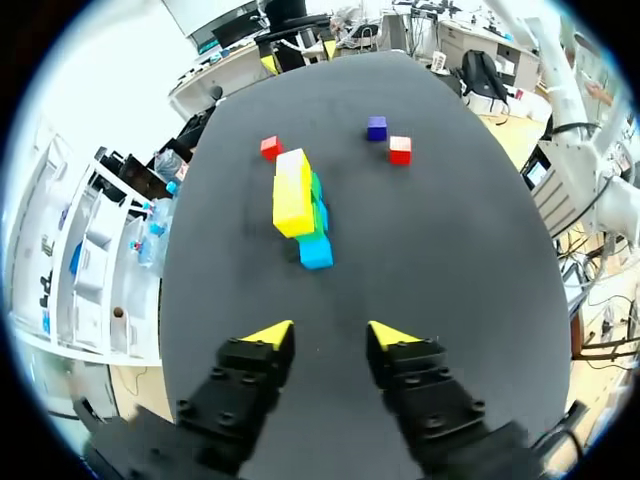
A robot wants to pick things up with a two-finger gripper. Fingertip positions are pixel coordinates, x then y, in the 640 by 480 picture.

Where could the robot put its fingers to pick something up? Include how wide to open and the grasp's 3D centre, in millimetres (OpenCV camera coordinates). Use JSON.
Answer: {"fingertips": [[271, 217], [328, 186]], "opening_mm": 72, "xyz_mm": [-33, -46, 225]}

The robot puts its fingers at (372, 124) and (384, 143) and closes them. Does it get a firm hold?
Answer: Yes

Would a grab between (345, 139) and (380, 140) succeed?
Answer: No

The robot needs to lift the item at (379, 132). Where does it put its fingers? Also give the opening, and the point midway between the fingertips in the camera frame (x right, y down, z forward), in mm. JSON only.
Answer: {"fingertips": [[363, 132], [392, 132]], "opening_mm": 49, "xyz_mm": [81, -187, 310]}

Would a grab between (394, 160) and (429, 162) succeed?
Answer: No

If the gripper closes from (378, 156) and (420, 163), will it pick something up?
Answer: Yes

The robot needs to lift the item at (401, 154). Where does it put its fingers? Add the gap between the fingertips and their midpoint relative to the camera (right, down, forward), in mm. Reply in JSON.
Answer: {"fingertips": [[382, 153], [416, 156]], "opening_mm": 52, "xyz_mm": [105, -134, 283]}

